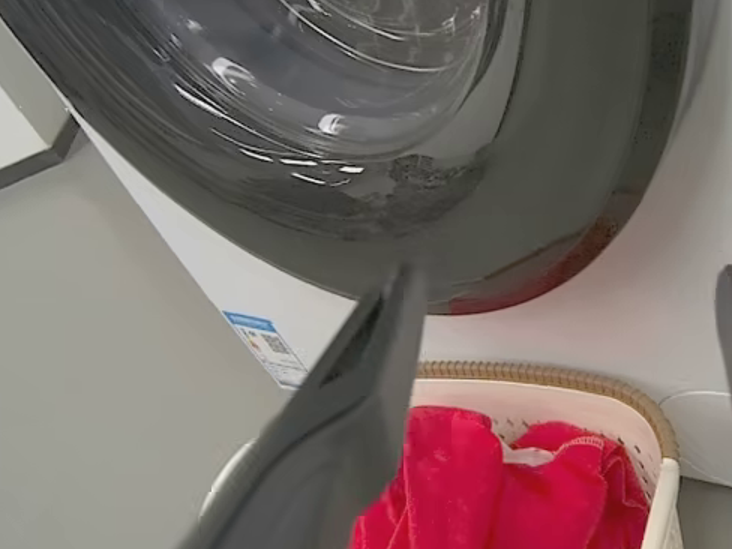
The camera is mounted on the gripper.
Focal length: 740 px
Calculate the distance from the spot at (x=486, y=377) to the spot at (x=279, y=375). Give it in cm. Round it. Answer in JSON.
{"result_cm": 32}

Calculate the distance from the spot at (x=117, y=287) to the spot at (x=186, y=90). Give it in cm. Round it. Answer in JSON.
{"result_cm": 82}

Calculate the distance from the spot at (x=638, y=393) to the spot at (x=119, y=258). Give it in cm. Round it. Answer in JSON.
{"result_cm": 109}

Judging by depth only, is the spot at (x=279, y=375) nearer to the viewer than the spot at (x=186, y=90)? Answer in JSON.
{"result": false}

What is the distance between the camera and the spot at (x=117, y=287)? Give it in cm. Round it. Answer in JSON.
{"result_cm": 127}

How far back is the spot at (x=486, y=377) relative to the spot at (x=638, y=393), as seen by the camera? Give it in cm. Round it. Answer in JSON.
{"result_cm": 8}

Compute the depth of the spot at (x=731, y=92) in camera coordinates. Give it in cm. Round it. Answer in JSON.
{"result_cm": 29}

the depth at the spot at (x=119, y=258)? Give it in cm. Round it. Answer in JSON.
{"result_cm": 136}

